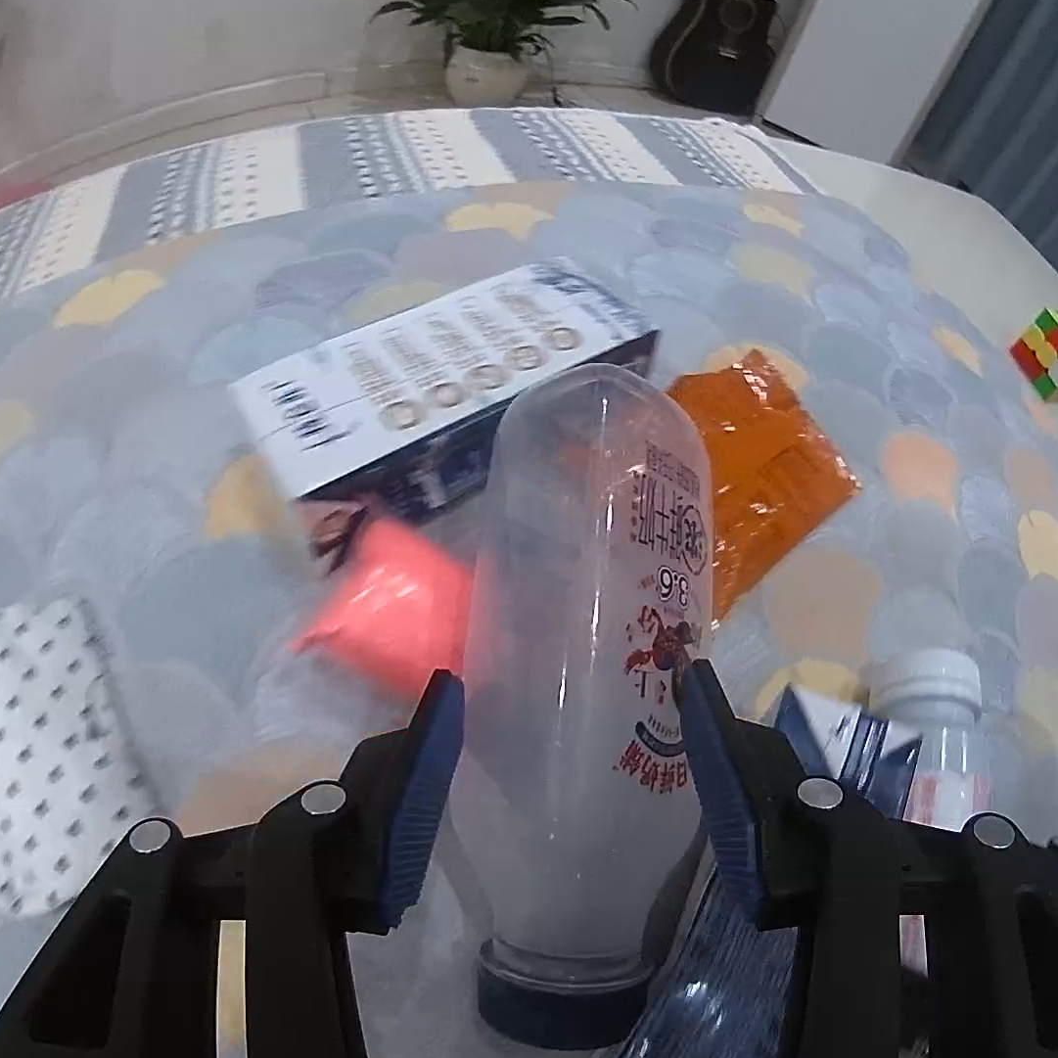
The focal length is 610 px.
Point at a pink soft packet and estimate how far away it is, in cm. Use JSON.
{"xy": [389, 610], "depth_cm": 14.2}
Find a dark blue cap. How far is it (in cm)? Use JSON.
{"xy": [562, 1006], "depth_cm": 9.6}
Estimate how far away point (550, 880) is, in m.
0.105
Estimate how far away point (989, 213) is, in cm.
63.0
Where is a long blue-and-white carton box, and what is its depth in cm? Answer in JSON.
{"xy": [437, 385], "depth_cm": 16.7}
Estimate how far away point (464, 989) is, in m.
0.122
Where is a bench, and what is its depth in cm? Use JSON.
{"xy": [84, 433], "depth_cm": 16.5}
